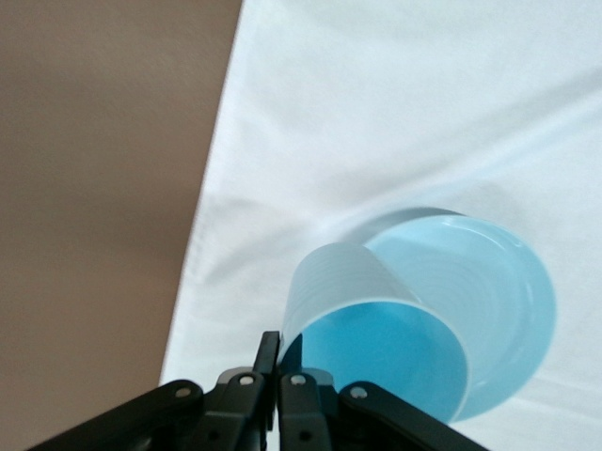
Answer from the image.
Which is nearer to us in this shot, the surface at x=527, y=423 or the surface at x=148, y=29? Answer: the surface at x=148, y=29
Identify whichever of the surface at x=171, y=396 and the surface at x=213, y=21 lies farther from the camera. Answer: the surface at x=213, y=21
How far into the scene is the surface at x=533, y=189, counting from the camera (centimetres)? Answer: 27 cm
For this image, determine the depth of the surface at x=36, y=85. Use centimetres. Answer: 26 cm
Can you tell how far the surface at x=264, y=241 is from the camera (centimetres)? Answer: 28 cm
